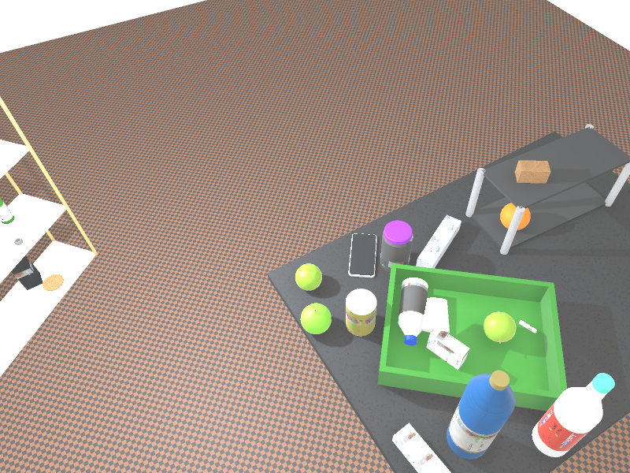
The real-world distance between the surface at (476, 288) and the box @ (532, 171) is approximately 1 foot.
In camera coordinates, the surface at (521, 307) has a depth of 4 feet.
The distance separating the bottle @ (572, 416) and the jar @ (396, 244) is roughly 2 feet.
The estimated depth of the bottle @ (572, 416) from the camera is 3 feet.
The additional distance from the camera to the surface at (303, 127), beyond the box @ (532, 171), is 5 feet.
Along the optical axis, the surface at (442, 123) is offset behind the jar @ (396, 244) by 5 feet.
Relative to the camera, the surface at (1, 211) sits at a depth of 6 feet.
